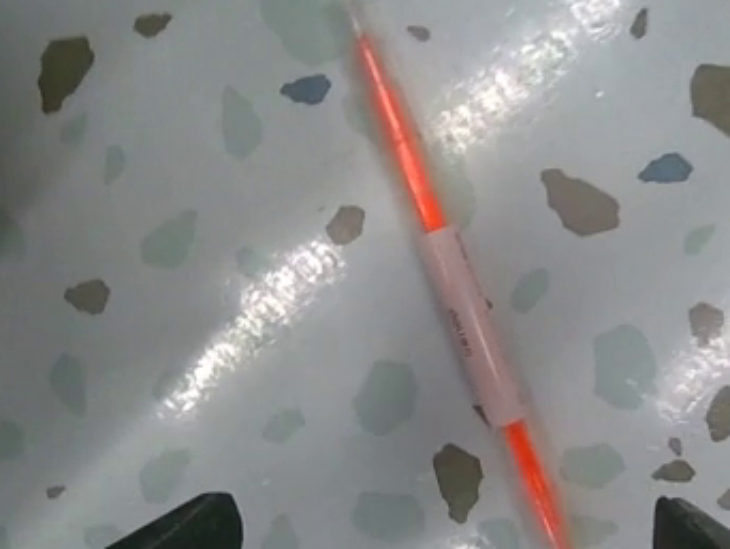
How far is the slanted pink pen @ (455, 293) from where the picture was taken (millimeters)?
198mm
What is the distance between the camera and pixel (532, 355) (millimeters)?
199mm
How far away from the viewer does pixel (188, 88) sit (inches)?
8.1in
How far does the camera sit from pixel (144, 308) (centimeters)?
21.3cm
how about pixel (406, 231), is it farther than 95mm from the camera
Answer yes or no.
Yes
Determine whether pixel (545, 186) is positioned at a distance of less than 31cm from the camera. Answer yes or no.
Yes
